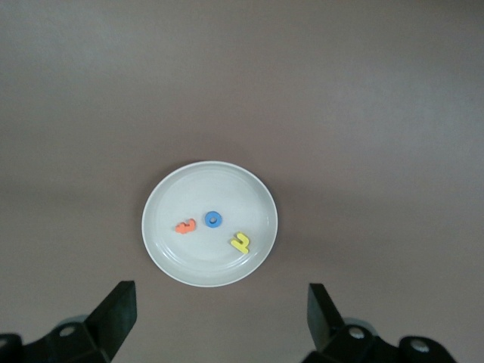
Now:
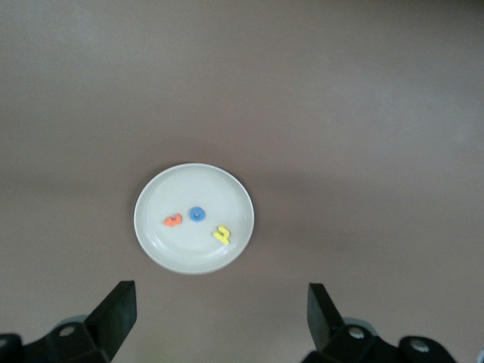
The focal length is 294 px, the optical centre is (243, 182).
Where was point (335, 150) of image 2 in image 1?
[368, 148]
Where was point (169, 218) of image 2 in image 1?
[181, 224]
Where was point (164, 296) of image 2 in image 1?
[174, 311]
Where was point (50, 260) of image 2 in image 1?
[45, 271]
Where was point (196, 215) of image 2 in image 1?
[212, 221]
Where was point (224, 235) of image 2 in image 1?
[243, 244]
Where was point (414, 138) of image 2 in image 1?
[456, 135]
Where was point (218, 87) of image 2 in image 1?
[240, 75]
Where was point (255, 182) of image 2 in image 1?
[279, 184]
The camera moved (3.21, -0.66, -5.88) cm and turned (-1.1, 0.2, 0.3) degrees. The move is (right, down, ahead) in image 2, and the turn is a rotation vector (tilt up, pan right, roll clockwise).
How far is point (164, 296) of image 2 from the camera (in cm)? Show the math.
Match in image 1: (174, 311)
Lens distortion: small
Without the rotation = (174, 311) rotated by (1.1, -0.2, -0.3) degrees = (174, 305)
Parallax in x = 174 − 164 = 10 px
Pixels from centre = 174 − 243 = -69 px
Depth = (focal length × move right − pixels from centre × move ahead) ÷ parallax = (294 × 3.21 − (-69) × (-5.88)) ÷ 10 = (943.74 − 405.72) ÷ 10 = 538.02 ÷ 10 = 53.8 cm
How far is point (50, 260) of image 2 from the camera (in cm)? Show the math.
Match in image 1: (45, 271)
Lens distortion: small
Without the rotation = (45, 271) rotated by (1.1, -0.2, -0.3) degrees = (45, 266)
Parallax in y = 266 − 260 = 6 px, too small to triangulate
Depth by eye ≈ 50.4 cm
